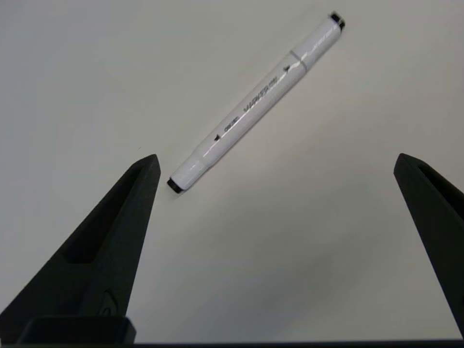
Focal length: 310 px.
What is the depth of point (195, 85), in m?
0.217
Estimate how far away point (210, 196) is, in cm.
22.0
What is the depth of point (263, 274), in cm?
22.0
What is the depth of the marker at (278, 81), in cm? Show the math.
Actual size ≈ 15.8 cm
Opposite edges: (174, 189), (341, 17)
Apparent size = √((341 − 174)² + (189 − 17)²) = 240 px
Depth = focal length × actual size / apparent size = 310 × 15.8 / 240 = 20.4 cm
